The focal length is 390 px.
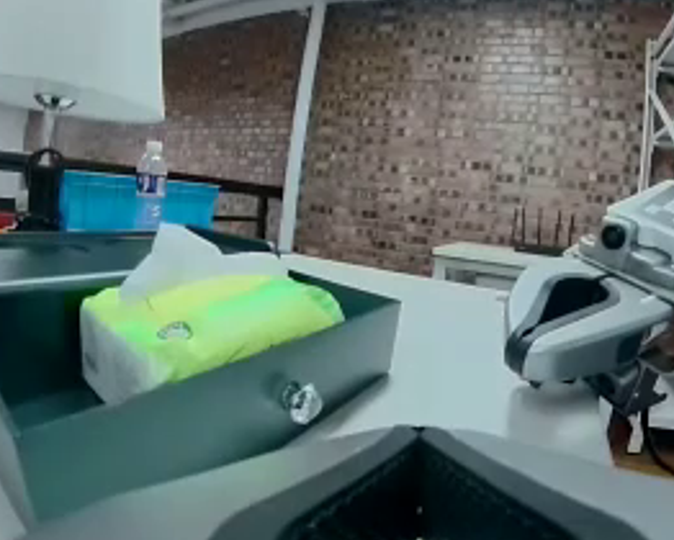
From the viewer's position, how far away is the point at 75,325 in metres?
0.20

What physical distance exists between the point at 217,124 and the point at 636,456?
3.50m

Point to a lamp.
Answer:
[55,16]

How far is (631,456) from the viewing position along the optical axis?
3.865 feet

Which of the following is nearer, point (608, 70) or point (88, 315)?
point (88, 315)

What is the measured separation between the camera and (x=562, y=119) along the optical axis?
1843mm

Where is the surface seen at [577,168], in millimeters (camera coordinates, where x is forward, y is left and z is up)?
(1828, -1320, 558)

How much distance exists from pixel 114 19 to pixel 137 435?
0.32 meters

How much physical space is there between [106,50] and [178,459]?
306 mm

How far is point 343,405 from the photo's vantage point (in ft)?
0.80

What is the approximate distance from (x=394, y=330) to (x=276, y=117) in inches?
111.82

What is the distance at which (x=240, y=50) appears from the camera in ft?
9.75

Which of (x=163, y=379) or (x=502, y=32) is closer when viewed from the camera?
(x=163, y=379)

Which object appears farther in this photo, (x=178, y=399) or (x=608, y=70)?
(x=608, y=70)

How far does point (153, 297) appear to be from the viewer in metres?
0.19

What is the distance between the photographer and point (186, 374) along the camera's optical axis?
16.0cm

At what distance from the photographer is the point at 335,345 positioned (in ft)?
0.70

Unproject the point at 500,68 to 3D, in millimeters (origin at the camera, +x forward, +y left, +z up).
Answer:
(1988, -947, 1216)
